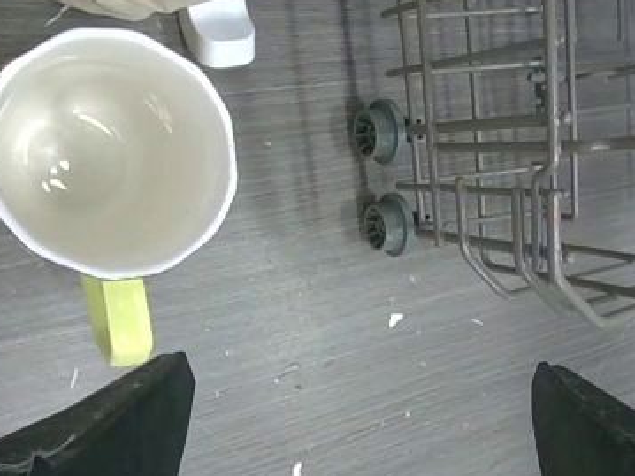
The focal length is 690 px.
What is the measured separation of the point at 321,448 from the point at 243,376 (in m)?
0.070

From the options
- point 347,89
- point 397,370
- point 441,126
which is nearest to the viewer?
point 441,126

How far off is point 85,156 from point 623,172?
14.64 inches

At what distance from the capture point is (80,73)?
0.290 meters

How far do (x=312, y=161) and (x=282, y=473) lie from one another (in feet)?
0.589

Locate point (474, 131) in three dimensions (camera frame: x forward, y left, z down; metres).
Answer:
(0.422, -0.096, -0.064)

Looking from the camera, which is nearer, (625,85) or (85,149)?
(85,149)

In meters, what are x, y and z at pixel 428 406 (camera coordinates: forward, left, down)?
(0.438, -0.072, 0.109)

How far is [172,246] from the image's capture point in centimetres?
25.6

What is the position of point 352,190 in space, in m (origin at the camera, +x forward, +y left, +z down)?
(0.403, -0.021, -0.027)

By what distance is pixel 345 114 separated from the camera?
39.7 cm

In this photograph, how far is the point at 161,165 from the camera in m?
0.305

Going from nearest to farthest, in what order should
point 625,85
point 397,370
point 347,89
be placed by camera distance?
point 347,89
point 397,370
point 625,85

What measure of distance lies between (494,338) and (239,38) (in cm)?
25.5

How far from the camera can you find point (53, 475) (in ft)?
0.281

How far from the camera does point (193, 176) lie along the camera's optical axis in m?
0.277

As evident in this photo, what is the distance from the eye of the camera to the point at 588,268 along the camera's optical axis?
1.608 ft

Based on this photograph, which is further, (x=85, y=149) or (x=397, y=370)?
(x=397, y=370)

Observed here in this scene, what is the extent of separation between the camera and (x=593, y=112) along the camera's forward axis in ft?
1.577

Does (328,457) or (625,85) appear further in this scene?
(625,85)

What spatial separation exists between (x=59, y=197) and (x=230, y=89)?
0.332 ft

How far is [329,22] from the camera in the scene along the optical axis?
38.9 centimetres
